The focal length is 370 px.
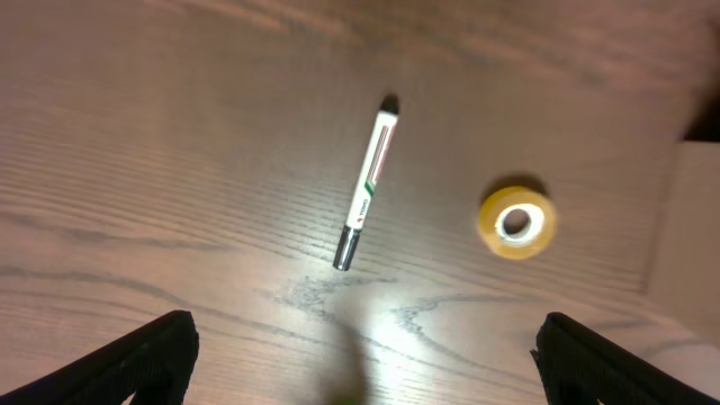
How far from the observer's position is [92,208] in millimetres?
310

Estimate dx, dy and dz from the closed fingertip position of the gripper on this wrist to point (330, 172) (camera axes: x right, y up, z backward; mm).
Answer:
(-25, 58, -199)

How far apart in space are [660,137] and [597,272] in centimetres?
11.7

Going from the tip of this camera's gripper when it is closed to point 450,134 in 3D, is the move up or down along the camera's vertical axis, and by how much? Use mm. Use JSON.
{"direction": "up", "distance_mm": 87}

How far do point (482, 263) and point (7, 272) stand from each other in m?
0.423

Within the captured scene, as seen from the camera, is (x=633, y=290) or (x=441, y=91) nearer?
(x=441, y=91)

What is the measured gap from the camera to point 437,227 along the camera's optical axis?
302mm

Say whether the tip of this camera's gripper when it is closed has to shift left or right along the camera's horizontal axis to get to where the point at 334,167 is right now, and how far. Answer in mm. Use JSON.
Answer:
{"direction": "left", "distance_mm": 21}

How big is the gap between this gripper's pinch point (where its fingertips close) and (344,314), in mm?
239

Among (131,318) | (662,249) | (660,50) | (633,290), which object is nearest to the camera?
(660,50)

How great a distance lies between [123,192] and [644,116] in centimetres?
42.1

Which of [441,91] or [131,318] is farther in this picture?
[131,318]

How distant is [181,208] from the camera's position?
0.307 meters

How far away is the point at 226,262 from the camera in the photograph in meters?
0.317

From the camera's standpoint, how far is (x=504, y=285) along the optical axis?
31.2 cm

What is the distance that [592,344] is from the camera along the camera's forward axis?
0.074 m

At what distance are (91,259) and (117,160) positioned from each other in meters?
0.096

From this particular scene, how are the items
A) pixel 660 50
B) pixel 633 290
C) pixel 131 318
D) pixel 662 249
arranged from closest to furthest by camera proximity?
pixel 660 50 < pixel 662 249 < pixel 633 290 < pixel 131 318

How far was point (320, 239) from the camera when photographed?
308 mm

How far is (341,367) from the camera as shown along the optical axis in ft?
1.111

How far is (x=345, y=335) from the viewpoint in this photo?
0.330m

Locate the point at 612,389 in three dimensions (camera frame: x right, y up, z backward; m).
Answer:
(0.046, -0.035, -0.067)

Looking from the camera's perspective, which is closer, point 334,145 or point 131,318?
point 334,145

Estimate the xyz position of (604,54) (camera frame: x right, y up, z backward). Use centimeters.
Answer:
(17.8, 10.9, -26.5)

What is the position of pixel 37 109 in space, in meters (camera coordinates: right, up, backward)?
(-0.262, 0.075, -0.291)

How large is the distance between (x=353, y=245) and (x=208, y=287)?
0.139 metres

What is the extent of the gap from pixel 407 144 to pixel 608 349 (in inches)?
8.98
